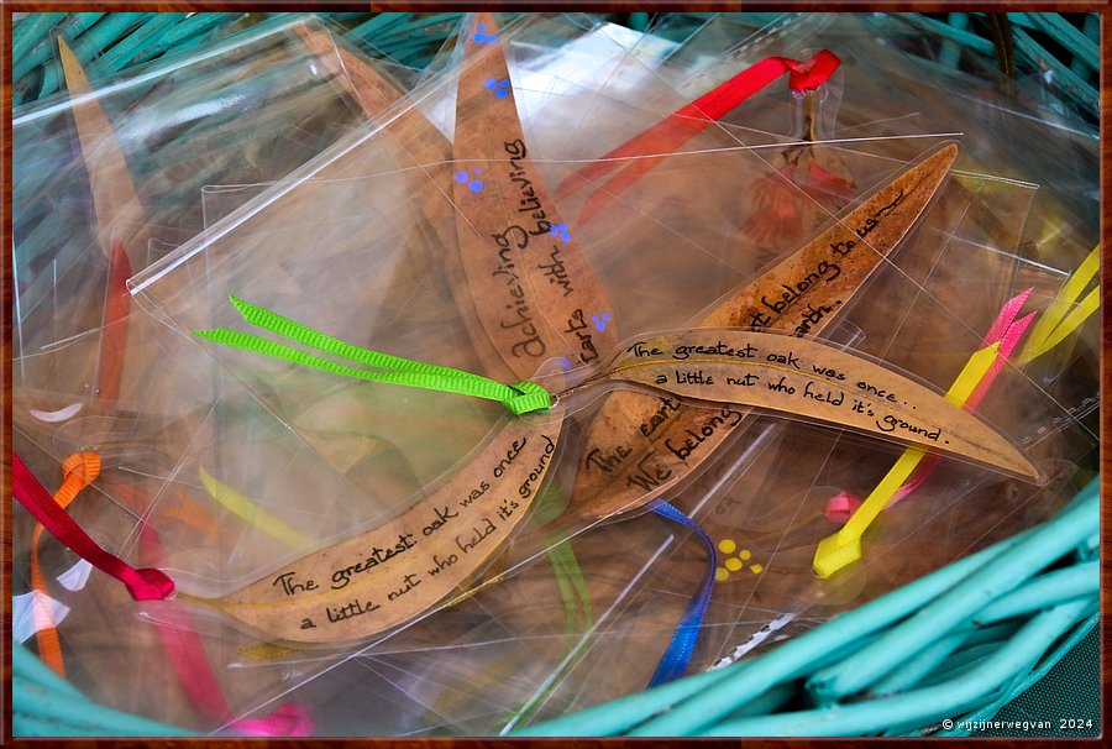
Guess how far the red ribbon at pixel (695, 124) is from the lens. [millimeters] 492 millimeters
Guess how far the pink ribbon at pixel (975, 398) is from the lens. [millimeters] 443 millimeters
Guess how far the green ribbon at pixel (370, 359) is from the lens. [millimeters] 429 millimeters
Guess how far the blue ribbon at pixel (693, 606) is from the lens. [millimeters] 429 millimeters
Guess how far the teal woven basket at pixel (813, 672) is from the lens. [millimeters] 402 millimeters
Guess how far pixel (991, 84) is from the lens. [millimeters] 539 millimeters
